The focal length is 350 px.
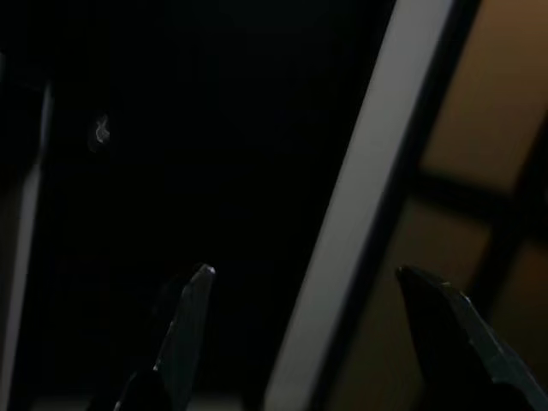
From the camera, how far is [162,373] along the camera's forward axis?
6.8 cm

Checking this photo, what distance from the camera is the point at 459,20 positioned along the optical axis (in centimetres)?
97.9

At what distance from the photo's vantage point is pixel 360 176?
3.416ft

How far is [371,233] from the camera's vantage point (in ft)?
3.612

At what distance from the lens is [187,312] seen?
8.6 centimetres

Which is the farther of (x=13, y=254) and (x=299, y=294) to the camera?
(x=299, y=294)

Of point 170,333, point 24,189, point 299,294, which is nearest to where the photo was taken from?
point 170,333

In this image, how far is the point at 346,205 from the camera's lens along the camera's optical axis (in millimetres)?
1055

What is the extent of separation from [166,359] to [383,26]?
1.053 m

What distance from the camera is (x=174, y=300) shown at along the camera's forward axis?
3.49 inches

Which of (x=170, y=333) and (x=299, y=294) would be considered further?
(x=299, y=294)

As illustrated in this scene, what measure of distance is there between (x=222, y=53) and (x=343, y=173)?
1.527ft

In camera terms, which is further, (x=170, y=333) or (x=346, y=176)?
(x=346, y=176)

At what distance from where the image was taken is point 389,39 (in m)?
0.948

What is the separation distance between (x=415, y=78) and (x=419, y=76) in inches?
0.55

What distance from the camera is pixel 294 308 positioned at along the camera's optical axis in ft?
3.662

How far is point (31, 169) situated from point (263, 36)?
24.67 inches

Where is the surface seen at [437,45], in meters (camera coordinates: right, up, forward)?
(0.454, 0.452, 0.985)

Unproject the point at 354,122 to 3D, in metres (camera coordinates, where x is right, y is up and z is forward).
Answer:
(0.217, 0.234, 0.984)

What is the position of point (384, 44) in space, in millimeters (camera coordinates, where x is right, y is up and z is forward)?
(292, 438, 950)

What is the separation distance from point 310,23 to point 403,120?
38.2cm

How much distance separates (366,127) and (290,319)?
2.107 feet

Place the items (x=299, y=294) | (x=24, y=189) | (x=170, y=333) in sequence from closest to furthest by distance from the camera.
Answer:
1. (x=170, y=333)
2. (x=24, y=189)
3. (x=299, y=294)
